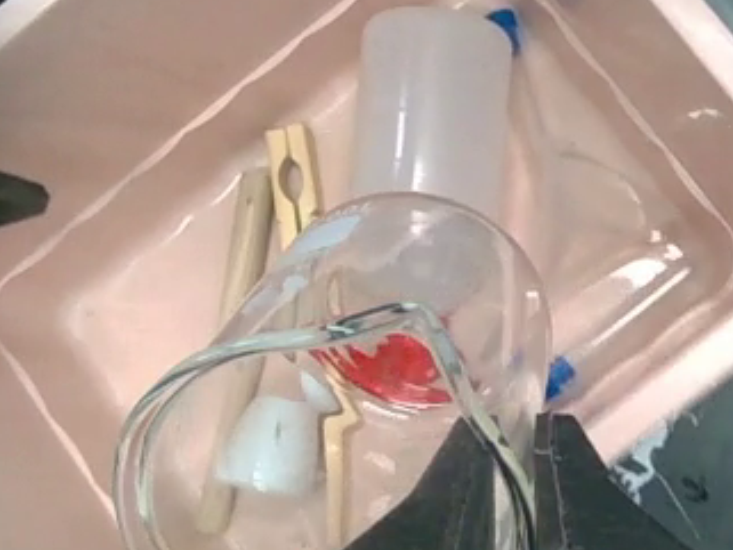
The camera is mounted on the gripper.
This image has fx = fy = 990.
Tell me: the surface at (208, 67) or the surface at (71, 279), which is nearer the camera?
The surface at (208, 67)
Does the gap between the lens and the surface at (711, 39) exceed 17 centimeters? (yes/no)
Yes
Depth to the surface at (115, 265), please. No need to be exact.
46 centimeters
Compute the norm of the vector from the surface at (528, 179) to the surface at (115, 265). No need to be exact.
19 centimeters
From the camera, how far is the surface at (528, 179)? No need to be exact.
41 centimeters
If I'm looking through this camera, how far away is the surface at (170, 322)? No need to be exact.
45 centimeters
